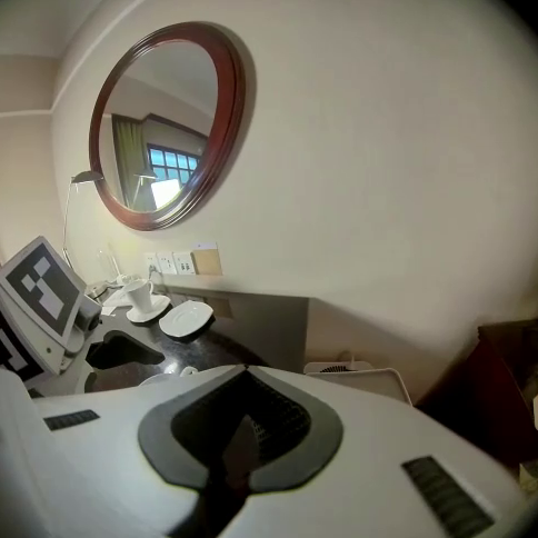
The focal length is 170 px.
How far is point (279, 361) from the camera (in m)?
0.300
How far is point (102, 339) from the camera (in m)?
0.136
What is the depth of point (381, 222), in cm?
32.5
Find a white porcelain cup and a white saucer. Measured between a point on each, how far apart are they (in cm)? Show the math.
White porcelain cup: pixel (139, 290), depth: about 44.8 cm
White saucer: pixel (189, 316), depth: about 45.5 cm
Offset in the image plane: about 17.2 cm
Depth offset = 45.5 - 44.8 = 0.7 cm
Distance = sqrt(offset in the image plane^2 + depth offset^2) = sqrt(17.2^2 + 0.7^2) = 17.2 cm
